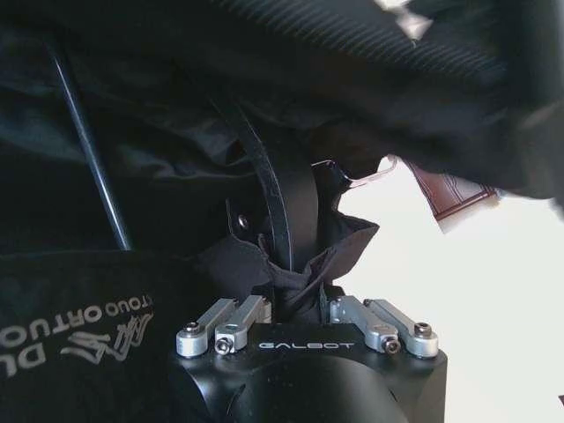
**please estimate depth for the surface at [440, 272]
(Unit: inches)**
Roughly 36.9 inches.

